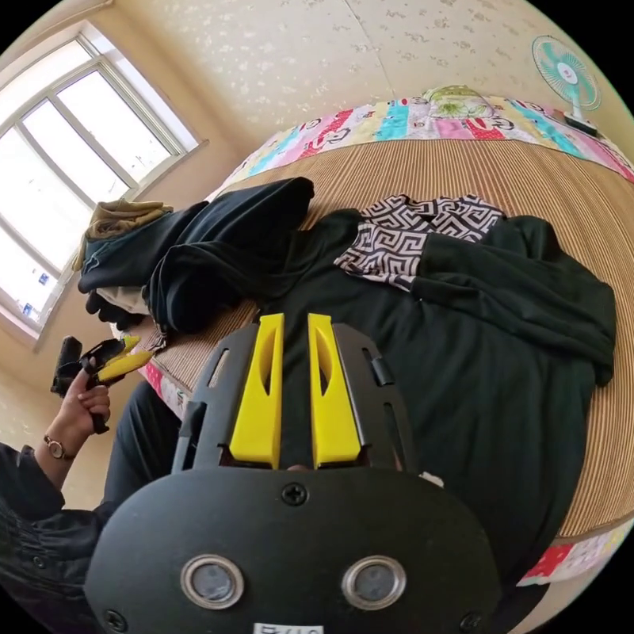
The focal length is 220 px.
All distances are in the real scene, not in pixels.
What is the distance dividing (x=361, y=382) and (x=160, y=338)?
0.563 m

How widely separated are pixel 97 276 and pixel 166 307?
10.93 inches

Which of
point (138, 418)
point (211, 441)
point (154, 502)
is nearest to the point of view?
point (154, 502)

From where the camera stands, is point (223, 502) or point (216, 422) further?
point (216, 422)

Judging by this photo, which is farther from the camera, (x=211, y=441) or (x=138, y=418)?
(x=138, y=418)

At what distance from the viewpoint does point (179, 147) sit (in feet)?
3.904

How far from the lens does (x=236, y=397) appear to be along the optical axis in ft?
0.235

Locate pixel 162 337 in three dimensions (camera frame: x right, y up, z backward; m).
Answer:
(-0.373, -0.047, -0.458)

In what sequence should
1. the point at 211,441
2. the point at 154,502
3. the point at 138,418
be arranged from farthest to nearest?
the point at 138,418, the point at 211,441, the point at 154,502

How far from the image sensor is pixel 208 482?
42 millimetres

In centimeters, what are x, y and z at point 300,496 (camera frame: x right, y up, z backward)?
(-0.3, -4.4, -4.4)

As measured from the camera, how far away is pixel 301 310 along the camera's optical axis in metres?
0.339

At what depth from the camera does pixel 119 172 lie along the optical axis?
0.992 metres

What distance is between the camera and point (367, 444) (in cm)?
6.1

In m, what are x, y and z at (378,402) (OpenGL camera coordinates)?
(0.022, -0.030, -0.074)

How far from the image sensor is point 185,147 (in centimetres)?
122.6

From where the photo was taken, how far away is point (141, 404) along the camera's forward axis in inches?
15.31

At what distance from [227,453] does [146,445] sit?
47.4cm

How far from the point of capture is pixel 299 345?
31.0 cm

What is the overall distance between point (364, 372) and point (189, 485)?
0.231 feet

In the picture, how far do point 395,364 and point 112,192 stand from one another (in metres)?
1.969

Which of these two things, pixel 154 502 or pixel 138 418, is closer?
pixel 154 502

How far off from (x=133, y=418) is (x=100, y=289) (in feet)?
1.153
